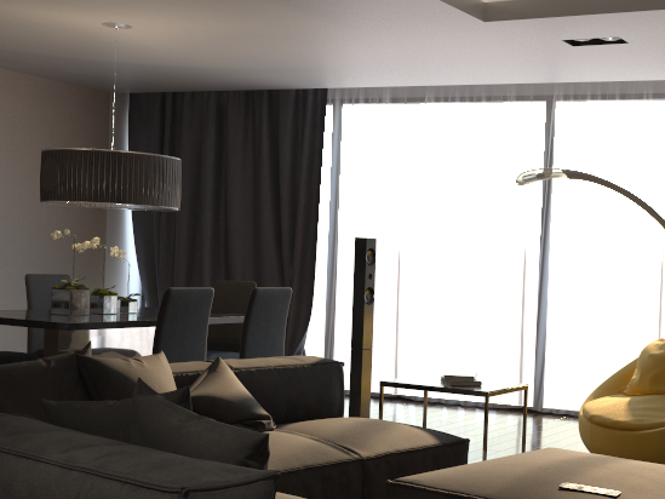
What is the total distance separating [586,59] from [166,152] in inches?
167

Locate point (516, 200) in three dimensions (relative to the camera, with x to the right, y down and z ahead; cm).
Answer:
(145, -39, 832)

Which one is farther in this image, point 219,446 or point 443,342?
point 443,342

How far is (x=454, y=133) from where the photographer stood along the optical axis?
28.1ft

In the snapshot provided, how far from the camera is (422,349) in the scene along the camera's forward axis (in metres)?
8.67

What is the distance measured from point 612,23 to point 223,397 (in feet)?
9.86

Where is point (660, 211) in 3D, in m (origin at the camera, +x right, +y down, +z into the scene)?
(2.44, -0.29, 7.73)

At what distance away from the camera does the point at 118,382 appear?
13.5ft

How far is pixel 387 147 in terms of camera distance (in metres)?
8.85

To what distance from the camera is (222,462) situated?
2.66 m

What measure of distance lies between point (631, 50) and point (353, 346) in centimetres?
255

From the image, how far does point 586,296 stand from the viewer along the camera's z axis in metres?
7.99

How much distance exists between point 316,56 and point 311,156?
1.82m

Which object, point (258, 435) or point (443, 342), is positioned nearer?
point (258, 435)

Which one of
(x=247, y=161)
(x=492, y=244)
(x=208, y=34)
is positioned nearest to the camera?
(x=208, y=34)

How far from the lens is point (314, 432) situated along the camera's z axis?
4443 mm

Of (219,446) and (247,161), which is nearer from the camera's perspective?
(219,446)

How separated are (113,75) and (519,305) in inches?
143

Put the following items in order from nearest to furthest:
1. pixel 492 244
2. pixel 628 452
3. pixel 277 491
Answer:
1. pixel 277 491
2. pixel 628 452
3. pixel 492 244

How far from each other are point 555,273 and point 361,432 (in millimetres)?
4036

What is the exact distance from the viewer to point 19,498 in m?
2.62

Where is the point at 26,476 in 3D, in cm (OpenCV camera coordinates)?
(-71, 54, 263)

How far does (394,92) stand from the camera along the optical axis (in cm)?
887
